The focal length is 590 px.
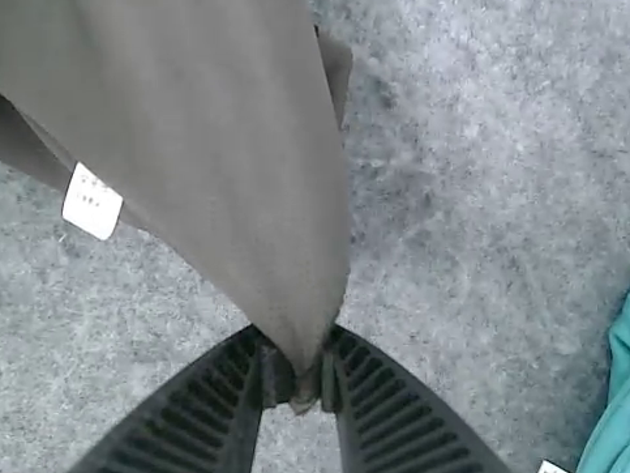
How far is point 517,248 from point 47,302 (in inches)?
6.83

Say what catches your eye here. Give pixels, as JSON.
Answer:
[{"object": "little white label", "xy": [91, 199]}]

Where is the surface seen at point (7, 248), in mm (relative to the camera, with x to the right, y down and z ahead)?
(-106, 4, 207)

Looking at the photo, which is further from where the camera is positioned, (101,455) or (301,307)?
(301,307)

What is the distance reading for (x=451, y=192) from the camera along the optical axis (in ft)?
0.723

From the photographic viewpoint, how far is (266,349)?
0.122 m

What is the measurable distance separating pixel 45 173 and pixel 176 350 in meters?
0.077

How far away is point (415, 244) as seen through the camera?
22.2cm

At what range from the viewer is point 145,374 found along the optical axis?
219 millimetres

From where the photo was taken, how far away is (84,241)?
0.685 ft

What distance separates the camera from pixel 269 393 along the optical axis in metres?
0.120

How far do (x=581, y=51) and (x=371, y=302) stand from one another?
0.121 meters

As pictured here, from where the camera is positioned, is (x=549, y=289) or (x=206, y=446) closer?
(x=206, y=446)

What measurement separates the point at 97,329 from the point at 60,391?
1.04 inches

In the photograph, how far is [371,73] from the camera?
8.26 inches

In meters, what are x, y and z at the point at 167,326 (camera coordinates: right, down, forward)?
(-0.054, 0.033, 0.217)

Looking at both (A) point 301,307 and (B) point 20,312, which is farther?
(B) point 20,312

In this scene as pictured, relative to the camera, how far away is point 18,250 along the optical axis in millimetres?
208
